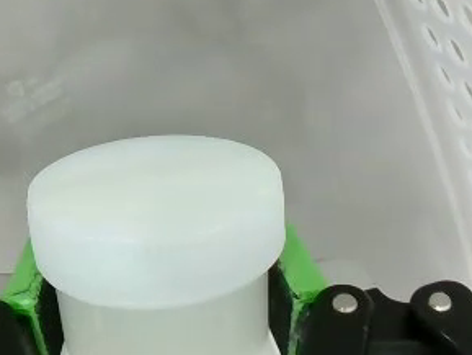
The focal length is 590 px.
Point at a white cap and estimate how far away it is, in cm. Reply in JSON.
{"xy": [144, 223], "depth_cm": 11.6}
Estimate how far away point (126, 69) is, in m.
0.149
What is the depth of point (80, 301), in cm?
11.7
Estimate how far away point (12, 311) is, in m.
0.105
